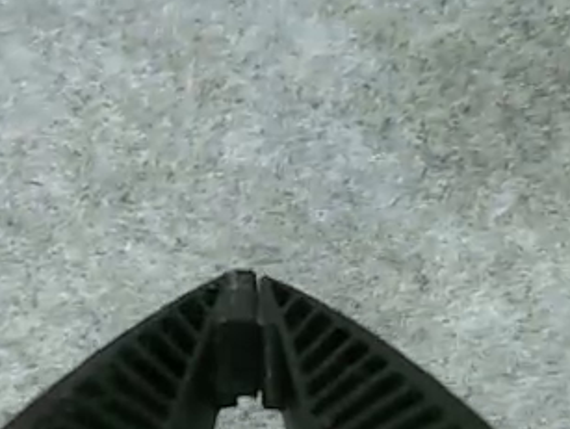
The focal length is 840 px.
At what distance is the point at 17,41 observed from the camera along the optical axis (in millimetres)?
168

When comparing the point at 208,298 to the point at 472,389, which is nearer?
the point at 208,298

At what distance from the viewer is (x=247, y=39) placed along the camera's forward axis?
16.9 cm

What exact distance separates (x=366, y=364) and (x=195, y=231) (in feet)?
0.30

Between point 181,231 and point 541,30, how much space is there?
0.09 meters

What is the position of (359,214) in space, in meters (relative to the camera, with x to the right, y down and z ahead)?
(0.016, 0.000, 0.188)

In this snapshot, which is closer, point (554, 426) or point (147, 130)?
point (147, 130)

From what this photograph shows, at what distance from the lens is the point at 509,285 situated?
0.645ft

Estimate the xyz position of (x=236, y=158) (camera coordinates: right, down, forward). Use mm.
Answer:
(-10, -12, 181)

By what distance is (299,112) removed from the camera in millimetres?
176

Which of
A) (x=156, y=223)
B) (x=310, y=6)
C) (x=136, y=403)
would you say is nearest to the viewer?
(x=136, y=403)

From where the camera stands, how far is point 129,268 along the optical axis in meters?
0.20

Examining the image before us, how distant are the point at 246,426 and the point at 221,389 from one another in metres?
0.10

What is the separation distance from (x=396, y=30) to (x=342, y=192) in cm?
3.8

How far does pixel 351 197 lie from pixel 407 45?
0.04m

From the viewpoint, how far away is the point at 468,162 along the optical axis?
182 millimetres

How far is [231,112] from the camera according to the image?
0.578ft

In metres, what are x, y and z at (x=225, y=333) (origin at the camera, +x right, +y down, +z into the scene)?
(-0.008, 0.016, 0.116)

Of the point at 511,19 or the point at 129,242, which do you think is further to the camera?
the point at 129,242

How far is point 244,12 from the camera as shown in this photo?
6.54 inches

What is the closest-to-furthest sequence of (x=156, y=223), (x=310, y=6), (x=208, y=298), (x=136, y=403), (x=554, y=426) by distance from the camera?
(x=136, y=403) → (x=208, y=298) → (x=310, y=6) → (x=156, y=223) → (x=554, y=426)

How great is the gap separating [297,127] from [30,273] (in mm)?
71

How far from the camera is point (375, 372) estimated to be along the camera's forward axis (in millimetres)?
104
